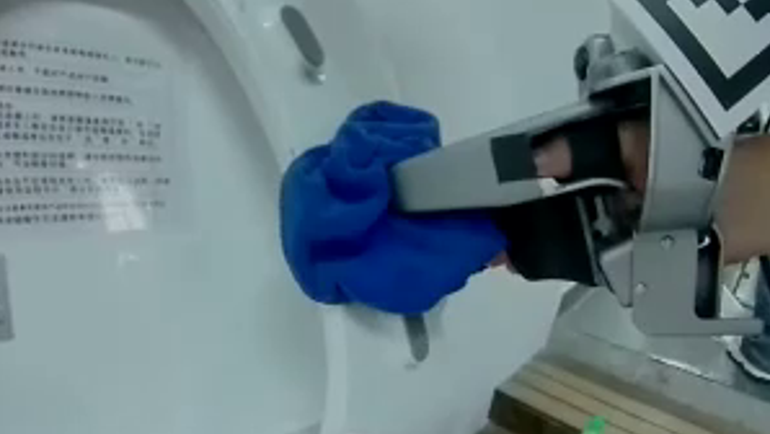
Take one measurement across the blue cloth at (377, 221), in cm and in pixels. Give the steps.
Physical size ≈ 9.3 cm
Edges: (332, 141), (428, 309)
Size in the image = √((428 - 332)² + (309 - 141)²) = 193 px
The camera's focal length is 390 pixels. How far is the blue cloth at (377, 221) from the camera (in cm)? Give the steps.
Distance = focal length × physical size / size in the image = 390 × 9.3 / 193 = 18.8 cm
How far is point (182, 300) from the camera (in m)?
0.215
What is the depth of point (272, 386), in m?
0.262
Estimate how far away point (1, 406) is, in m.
0.141
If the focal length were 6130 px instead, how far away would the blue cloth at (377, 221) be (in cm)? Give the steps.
Distance = focal length × physical size / size in the image = 6130 × 9.3 / 193 = 295.4 cm
